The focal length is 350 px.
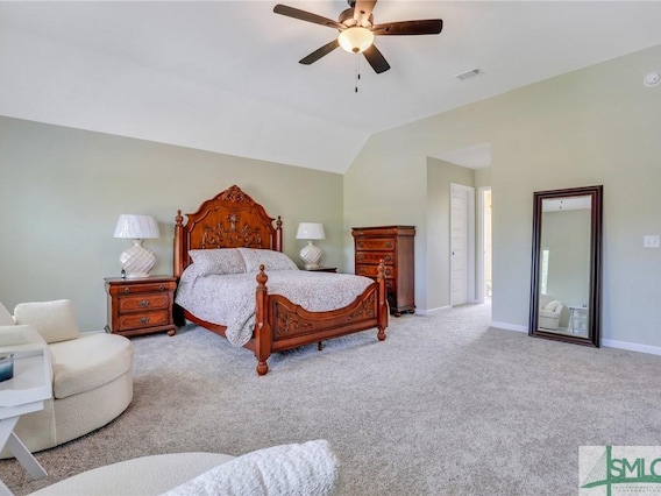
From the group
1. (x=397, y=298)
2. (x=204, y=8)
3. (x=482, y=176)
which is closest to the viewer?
(x=204, y=8)

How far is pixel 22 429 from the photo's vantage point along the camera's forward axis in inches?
69.2

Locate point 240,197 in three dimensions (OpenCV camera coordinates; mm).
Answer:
(-1374, -770, 5279)

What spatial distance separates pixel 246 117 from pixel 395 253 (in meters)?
2.93

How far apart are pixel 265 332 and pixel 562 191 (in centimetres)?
363

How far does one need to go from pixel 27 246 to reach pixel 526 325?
5.83 m

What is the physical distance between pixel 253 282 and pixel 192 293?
114cm

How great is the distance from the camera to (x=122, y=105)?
4042mm

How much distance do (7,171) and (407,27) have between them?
4.19 m

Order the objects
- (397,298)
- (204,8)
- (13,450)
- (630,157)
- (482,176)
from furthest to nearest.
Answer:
(482,176) > (397,298) > (630,157) > (204,8) > (13,450)

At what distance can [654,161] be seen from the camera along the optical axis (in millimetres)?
3493

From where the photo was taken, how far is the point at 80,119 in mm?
3977

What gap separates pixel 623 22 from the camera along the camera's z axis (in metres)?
3.08

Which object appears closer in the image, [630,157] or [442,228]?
[630,157]

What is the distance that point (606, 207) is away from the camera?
3.77m

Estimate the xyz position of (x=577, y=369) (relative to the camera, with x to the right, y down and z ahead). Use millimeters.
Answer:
(2153, 1059, 3059)

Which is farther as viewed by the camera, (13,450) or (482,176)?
(482,176)

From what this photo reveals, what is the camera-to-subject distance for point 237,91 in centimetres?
438

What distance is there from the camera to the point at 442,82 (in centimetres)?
415

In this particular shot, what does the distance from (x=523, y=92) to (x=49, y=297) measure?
239 inches

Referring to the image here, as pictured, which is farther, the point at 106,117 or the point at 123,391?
the point at 106,117

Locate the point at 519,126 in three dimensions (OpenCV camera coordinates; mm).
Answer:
(2365, -1521, 4384)

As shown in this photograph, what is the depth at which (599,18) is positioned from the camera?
3012mm
